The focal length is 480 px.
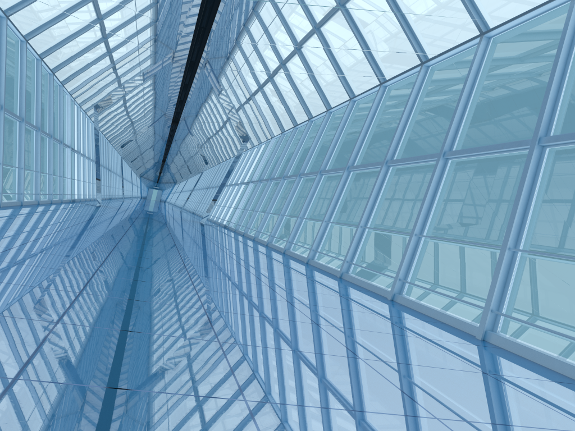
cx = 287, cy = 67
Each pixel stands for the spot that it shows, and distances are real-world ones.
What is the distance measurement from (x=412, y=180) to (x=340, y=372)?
34.6 m

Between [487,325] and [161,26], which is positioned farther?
[161,26]

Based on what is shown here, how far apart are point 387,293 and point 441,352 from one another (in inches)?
124

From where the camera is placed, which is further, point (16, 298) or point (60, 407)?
point (16, 298)

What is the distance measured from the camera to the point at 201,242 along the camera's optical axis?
11118mm

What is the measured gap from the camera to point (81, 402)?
6.27ft

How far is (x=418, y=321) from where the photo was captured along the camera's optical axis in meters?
5.30

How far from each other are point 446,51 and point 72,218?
31.1ft

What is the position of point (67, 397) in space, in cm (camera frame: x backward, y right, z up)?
(-193, -89, -134)

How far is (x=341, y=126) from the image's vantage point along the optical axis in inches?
538

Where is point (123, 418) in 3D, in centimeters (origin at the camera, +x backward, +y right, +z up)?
(-183, -63, -135)

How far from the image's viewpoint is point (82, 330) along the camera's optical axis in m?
2.85

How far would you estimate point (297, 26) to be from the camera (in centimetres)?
777

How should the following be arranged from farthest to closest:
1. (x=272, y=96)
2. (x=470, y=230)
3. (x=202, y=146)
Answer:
(x=470, y=230) → (x=202, y=146) → (x=272, y=96)

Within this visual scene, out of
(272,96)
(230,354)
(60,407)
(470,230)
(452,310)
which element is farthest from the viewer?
(470,230)

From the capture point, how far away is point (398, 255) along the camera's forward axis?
107 ft

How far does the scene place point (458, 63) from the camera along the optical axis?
146 feet

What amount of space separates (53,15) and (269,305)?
27.0 feet

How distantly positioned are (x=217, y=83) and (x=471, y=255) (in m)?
34.3

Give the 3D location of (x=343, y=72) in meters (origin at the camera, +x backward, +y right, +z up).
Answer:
(-10.85, 1.27, -0.12)

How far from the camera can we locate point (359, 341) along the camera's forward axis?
3.84 meters

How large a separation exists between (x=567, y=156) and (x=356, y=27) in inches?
1828
